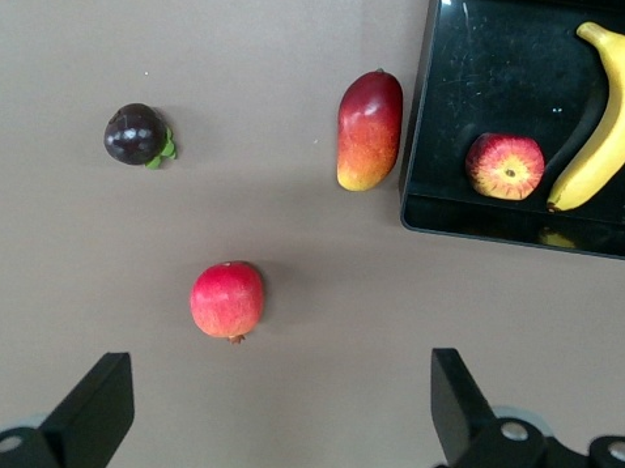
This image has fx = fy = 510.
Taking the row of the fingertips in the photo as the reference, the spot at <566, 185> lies above it.
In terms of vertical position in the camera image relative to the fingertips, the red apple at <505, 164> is further up.
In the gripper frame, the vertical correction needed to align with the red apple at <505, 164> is 40 mm up.
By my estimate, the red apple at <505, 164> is 487 mm from the camera.
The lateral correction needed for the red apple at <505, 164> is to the right.
